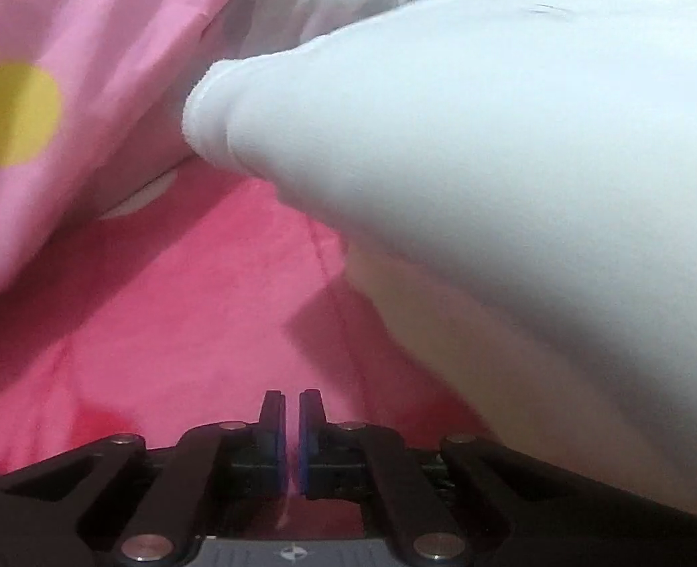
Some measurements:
Point (x=158, y=102) is further than point (x=152, y=27) by how much? Round it. Tell me briefly. Subtracting the depth of point (x=152, y=27) from that of point (x=158, y=102) gives 3 centimetres.
Can you tell how far point (x=409, y=375) is from the camera? Round it. Tell me briefly. The distance from the camera to point (x=409, y=375) is 19 centimetres.
Estimate the real-world distance between point (x=152, y=27) and point (x=78, y=25). Round it. Tell me briefly. Measured point to point, point (x=152, y=27) and point (x=78, y=25) are 4 centimetres apart.
camera to point (x=117, y=329) distance pls
Round it. Tell me briefly. From the lens, point (x=117, y=329) is about 21 centimetres away.
which one is more distant point (x=391, y=494) or point (x=161, y=72)
Tell me briefly. Of point (x=391, y=494) and point (x=161, y=72), the one farther from the camera is point (x=161, y=72).
how far is it point (x=158, y=102) to point (x=391, y=494)
Round it. Tell me briefly. In the real scene, point (x=158, y=102) and point (x=391, y=494) are separated by 25 centimetres, point to point.
From the viewpoint of this shot, is point (x=78, y=25) under 9.4 centimetres away? No
How far do you reckon point (x=409, y=375) is from point (x=117, y=329)? Round it. Tell me briefly. Going straight from point (x=409, y=375) to point (x=117, y=329) covers 13 centimetres.
